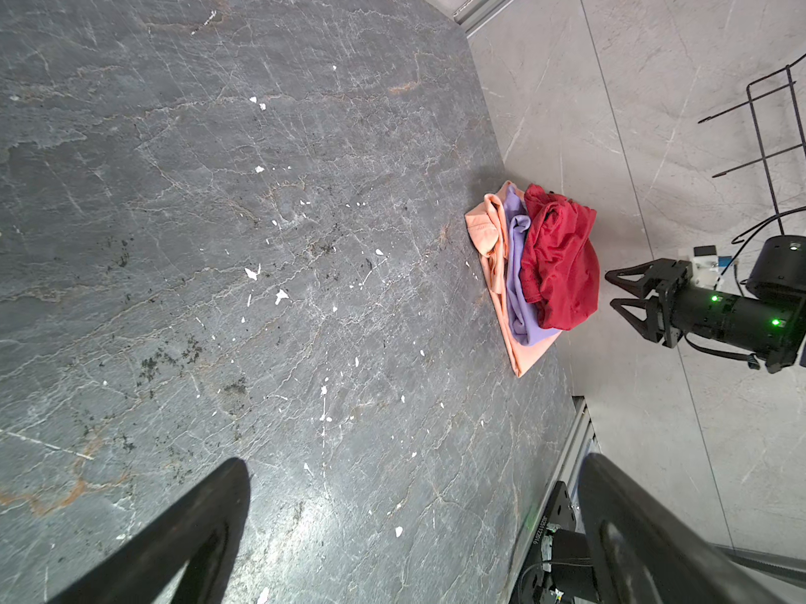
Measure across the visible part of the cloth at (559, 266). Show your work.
Physical size ≈ 17.5 cm
Opposite edges: (556, 327), (564, 197)
Size in pixels = √((564 - 556)² + (327 - 197)²) = 130 px
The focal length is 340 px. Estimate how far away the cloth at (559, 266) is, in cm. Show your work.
Depth = focal length × physical size / size in pixels = 340 × 17.5 / 130 = 45.8 cm
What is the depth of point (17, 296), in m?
0.150
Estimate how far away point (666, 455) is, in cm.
63.0
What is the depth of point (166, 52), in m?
0.218
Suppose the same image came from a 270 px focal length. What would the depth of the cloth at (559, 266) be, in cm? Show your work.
Depth = focal length × physical size / size in pixels = 270 × 17.5 / 130 = 36.3 cm
